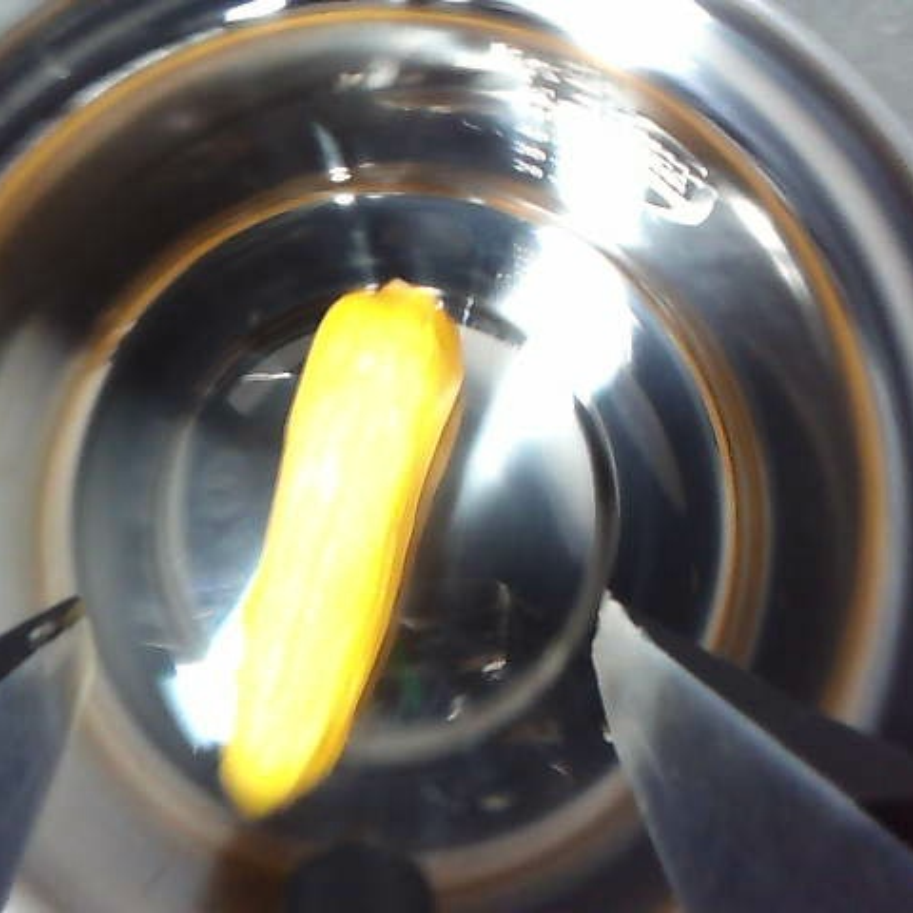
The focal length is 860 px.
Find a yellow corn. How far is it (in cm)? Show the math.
Pixel: (339, 543)
Endpoints: (249, 812), (413, 288)
Apparent size = √((413 - 249)² + (812 - 288)²) = 549 px
Real size ≈ 13.3 cm
Depth = focal length · real size / apparent size = 860 · 13.3 / 549 = 20.8 cm
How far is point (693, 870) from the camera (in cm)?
10.6
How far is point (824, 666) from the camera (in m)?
0.170
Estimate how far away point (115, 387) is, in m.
0.246
